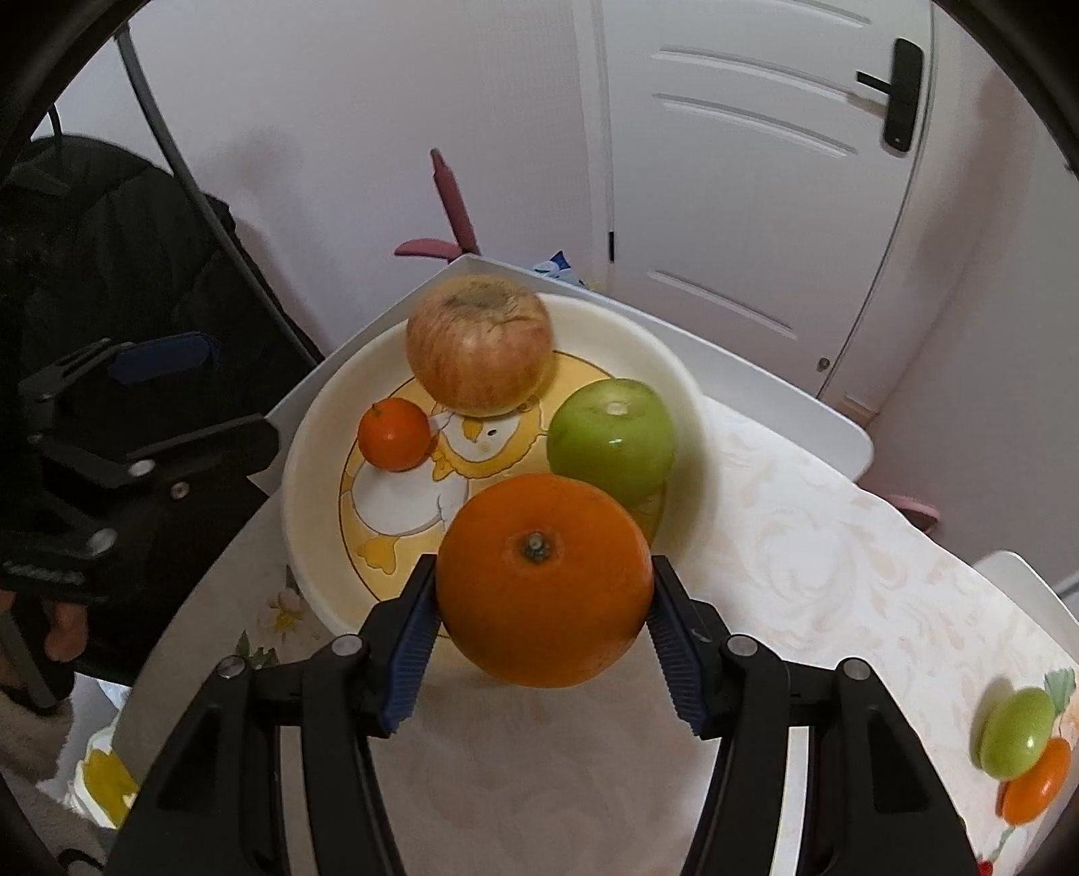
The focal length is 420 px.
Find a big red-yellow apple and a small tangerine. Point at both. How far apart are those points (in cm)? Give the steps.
Big red-yellow apple: pixel (480, 350), depth ≈ 16.2 cm
Small tangerine: pixel (395, 434), depth ≈ 17.9 cm
Difference in the image plane ≈ 5.2 cm
Depth difference = 17.9 - 16.2 = 1.7 cm
Distance = √(difference in the image plane² + depth difference²) = √(5.2² + 1.7²) = 5.5 cm
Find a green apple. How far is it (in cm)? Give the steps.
Location: (609, 437)
Edges: (558, 409), (672, 462)
Span in the image = √((672 - 558)² + (462 - 409)²) = 126 px
True span ≈ 4.8 cm
Distance from the camera = focal length × true span / span in the image = 420 × 4.8 / 126 = 16.0 cm
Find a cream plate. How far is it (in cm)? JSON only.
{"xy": [297, 485], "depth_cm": 17.2}
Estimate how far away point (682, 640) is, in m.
0.077
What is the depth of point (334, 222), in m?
0.537
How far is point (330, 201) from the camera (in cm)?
50.9
